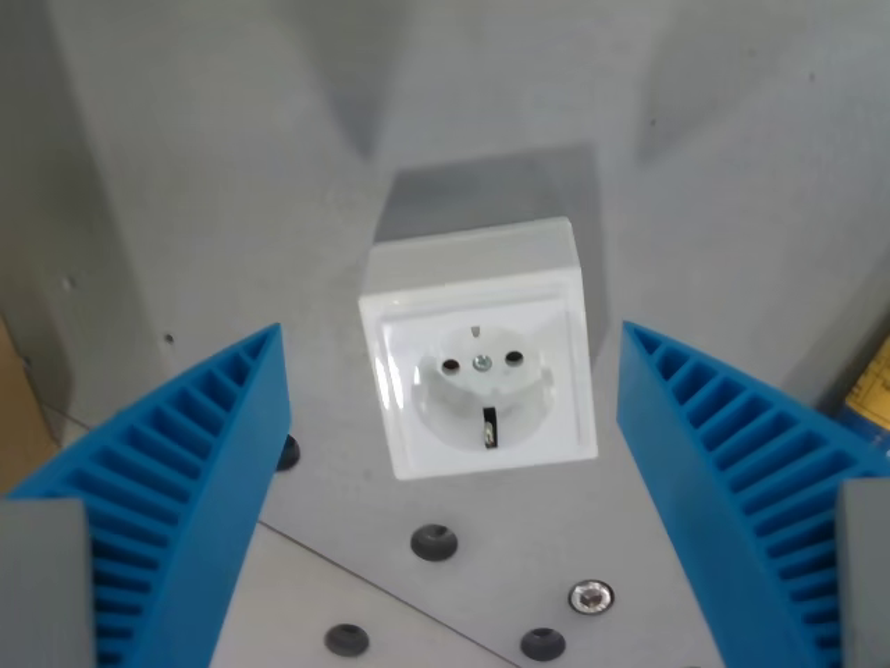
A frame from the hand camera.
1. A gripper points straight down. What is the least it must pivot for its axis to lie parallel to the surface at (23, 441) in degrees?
5°
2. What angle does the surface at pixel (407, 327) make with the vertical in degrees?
88°
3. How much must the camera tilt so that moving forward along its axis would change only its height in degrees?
26°
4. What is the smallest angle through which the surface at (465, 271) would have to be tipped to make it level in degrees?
89°
